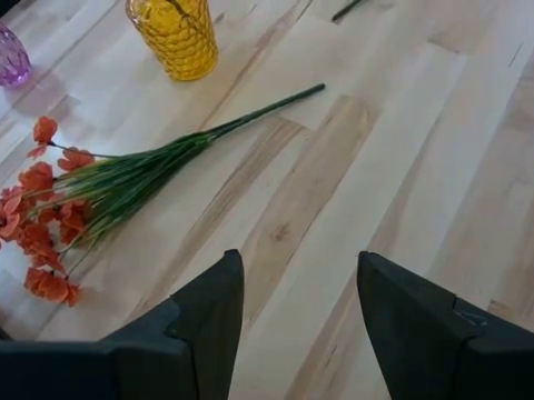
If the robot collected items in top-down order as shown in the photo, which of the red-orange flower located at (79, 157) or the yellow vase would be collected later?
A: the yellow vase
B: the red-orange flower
B
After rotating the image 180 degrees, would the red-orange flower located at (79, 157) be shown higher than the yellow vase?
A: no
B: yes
B
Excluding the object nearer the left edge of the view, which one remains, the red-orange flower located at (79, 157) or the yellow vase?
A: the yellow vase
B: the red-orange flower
A
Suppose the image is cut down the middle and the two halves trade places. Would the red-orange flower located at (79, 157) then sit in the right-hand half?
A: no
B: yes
B
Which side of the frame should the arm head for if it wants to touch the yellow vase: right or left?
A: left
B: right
A
